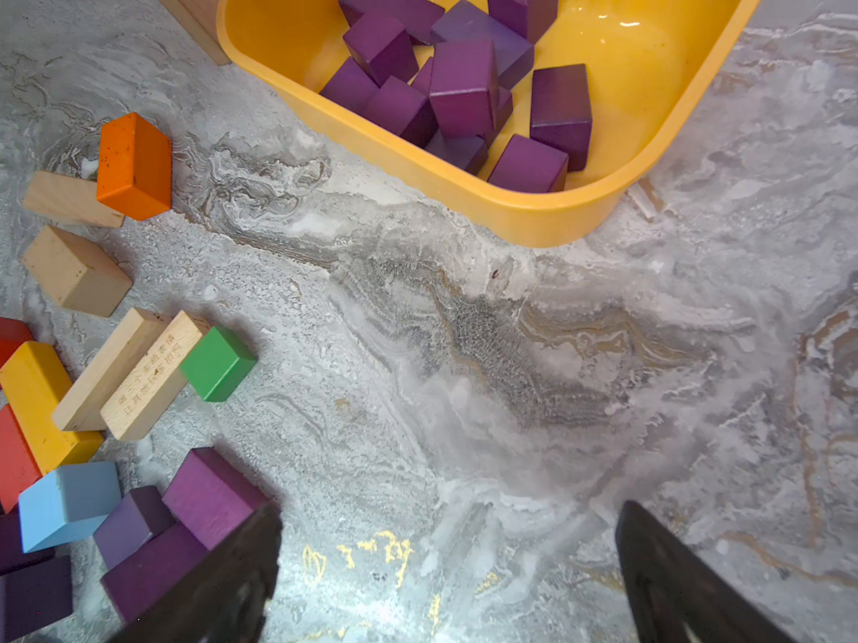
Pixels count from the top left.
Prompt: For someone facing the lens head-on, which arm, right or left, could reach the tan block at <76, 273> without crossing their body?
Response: right

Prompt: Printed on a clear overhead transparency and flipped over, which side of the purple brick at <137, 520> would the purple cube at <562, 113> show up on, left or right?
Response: left

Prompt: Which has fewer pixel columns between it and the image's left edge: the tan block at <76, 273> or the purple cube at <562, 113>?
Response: the tan block

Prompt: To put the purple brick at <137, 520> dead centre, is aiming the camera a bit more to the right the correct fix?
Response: no

